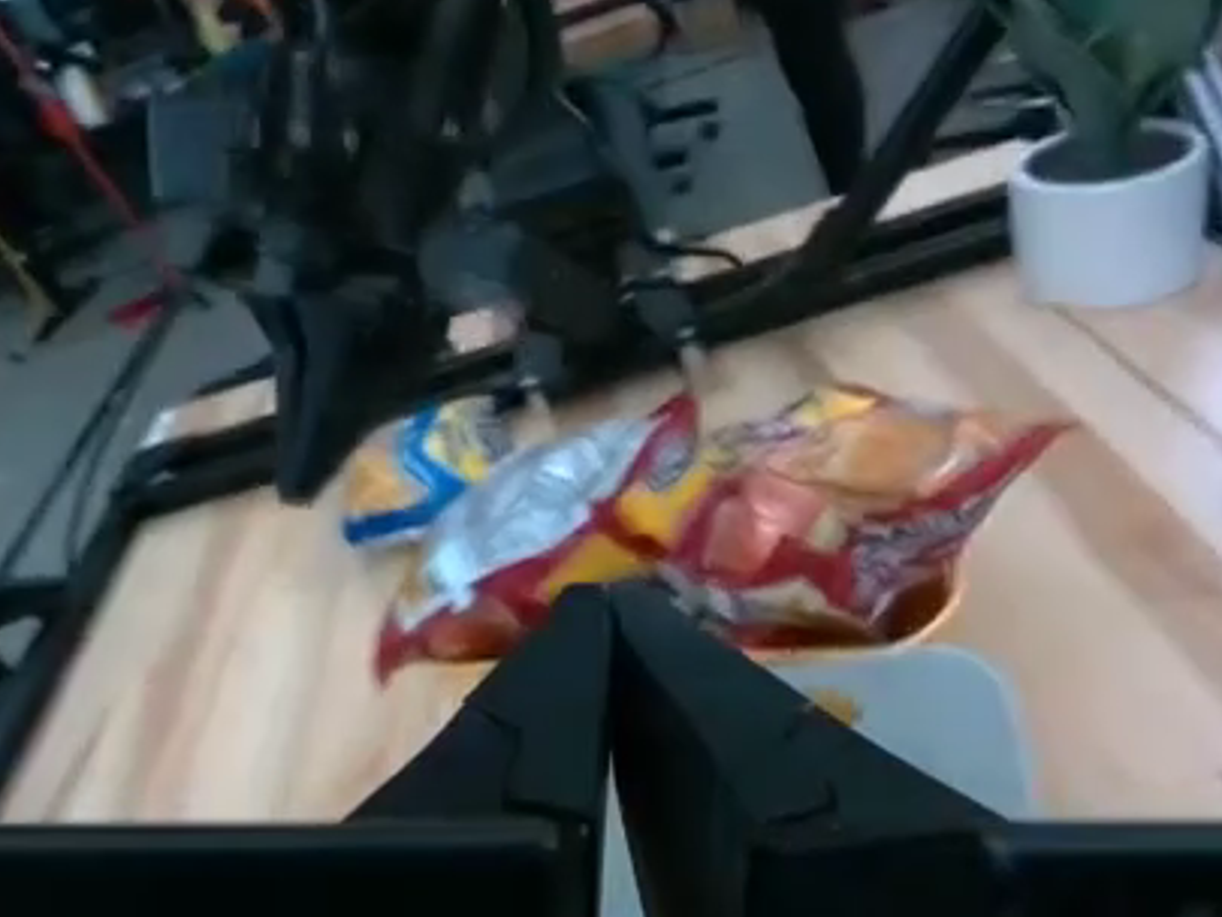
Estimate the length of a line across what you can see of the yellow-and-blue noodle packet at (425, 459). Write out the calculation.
Physical span ≈ 12.8 cm
Edge pixels: (345, 533), (490, 402)
Span in the image = √((490 - 345)² + (533 - 402)²) = 195 px
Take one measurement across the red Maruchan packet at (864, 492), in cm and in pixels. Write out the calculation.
Physical span ≈ 9.0 cm
Edge pixels: (839, 641), (882, 394)
Span in the image = √((882 - 839)² + (641 - 394)²) = 251 px
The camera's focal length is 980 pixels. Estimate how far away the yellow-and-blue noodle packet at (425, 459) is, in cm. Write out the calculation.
Depth = focal length · physical span / span in the image = 980 · 12.8 / 195 = 64.3 cm
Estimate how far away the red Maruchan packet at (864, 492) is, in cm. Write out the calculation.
Depth = focal length · physical span / span in the image = 980 · 9.0 / 251 = 35.1 cm
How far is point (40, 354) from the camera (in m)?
4.44
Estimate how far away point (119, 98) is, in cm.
420.9
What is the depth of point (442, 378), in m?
0.74
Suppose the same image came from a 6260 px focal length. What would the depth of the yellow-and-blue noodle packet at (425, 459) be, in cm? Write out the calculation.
Depth = focal length · physical span / span in the image = 6260 · 12.8 / 195 = 410.9 cm
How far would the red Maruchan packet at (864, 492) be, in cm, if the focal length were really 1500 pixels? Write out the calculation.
Depth = focal length · physical span / span in the image = 1500 · 9.0 / 251 = 53.8 cm
